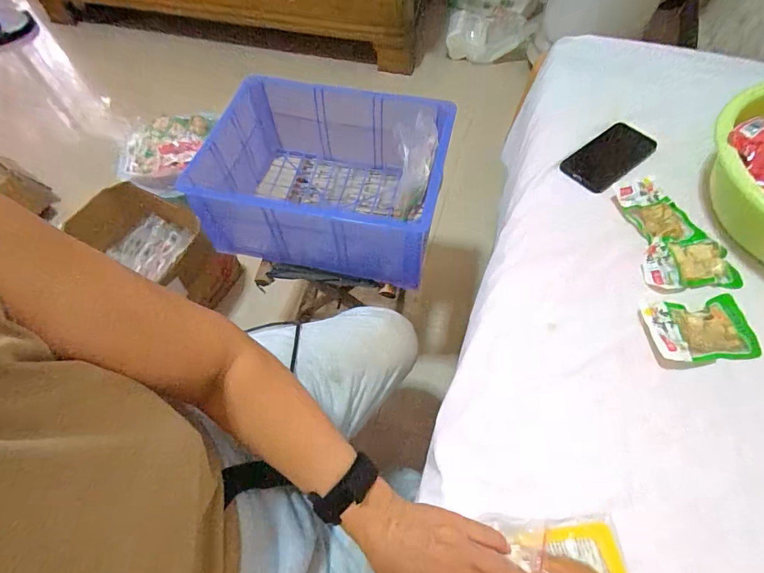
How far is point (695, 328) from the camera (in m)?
0.472
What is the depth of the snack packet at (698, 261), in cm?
52.9
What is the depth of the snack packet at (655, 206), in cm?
57.4
